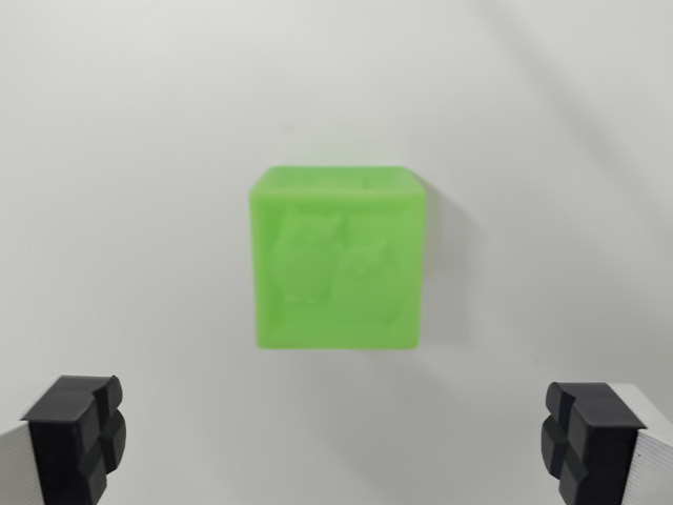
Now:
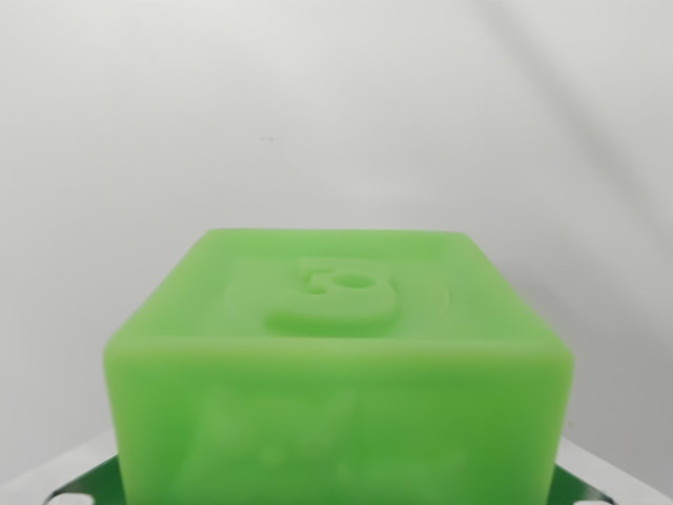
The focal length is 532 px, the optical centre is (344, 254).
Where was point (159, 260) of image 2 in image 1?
[200, 225]
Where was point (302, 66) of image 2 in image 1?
[315, 68]
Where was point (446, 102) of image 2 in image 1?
[429, 96]
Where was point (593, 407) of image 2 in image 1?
[553, 345]
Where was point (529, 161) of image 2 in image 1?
[496, 142]
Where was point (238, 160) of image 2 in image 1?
[264, 143]
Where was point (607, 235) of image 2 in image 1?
[560, 202]
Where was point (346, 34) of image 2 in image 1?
[350, 42]
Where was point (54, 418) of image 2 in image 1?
[113, 356]
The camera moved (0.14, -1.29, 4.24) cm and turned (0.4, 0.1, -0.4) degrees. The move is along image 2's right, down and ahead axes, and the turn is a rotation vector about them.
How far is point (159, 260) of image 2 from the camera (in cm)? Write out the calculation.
In image 1: (200, 225)
Lens distortion: small
With the camera's turn undone = (200, 225) rotated by (-0.4, -0.1, 0.4) degrees = (199, 228)
Shift in x = 199 - 159 = 40 px
Pixels from centre = 199 - 344 = -145 px
Depth = (focal length · move right - pixels from centre · move ahead) / shift = (532 · 0.14 - (-145) · 4.24) / 40 = (74.48 - (-614.8)) / 40 = 689.28 / 40 = 17.2 cm
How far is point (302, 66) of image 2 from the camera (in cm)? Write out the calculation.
In image 1: (315, 68)
Lens distortion: small
With the camera's turn undone = (315, 68) rotated by (-0.4, -0.1, 0.4) degrees = (315, 72)
Shift in x = 315 - 302 = 13 px
Pixels from centre = 315 - 344 = -29 px
Depth = (focal length · move right - pixels from centre · move ahead) / shift = (532 · 0.14 - (-29) · 4.24) / 13 = (74.48 - (-122.96)) / 13 = 197.44 / 13 = 15.2 cm
